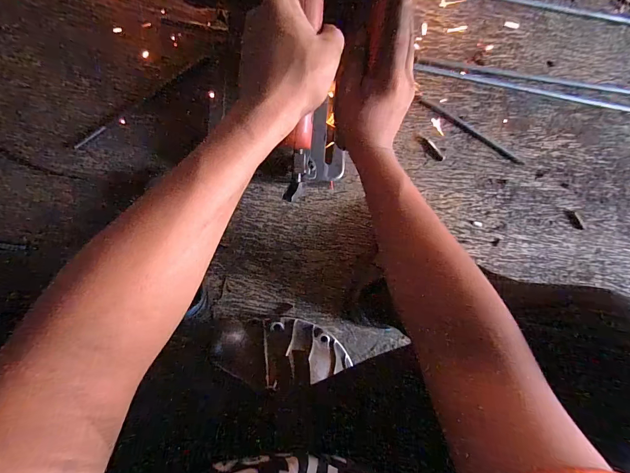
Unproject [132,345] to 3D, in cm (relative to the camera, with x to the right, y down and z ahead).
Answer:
(-11.1, 6.6, 20.6)

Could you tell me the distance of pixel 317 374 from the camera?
0.60 meters

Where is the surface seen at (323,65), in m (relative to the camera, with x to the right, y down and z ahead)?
(0.007, -0.132, 0.254)

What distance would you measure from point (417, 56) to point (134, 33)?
1.812 ft

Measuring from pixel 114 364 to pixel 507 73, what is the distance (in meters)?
0.86

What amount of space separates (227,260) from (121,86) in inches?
15.01

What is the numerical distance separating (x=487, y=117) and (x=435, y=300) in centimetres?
58.1

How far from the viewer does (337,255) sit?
705mm

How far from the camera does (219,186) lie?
0.23m

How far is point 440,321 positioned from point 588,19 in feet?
2.85

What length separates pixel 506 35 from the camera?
0.72 metres

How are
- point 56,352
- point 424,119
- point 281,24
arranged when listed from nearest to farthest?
1. point 56,352
2. point 281,24
3. point 424,119

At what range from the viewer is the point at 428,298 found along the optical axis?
316 millimetres

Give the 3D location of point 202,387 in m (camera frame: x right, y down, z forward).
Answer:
(-0.206, 0.276, 0.624)

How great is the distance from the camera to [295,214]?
68.1 centimetres

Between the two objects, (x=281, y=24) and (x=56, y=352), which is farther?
(x=281, y=24)

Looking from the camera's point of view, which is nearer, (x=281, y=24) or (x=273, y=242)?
(x=281, y=24)

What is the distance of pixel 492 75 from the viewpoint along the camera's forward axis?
2.355 feet

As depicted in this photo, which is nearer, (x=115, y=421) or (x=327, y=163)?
(x=115, y=421)

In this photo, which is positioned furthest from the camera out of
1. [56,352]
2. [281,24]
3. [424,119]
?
[424,119]

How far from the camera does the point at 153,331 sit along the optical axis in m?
0.22

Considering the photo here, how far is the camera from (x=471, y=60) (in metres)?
0.71
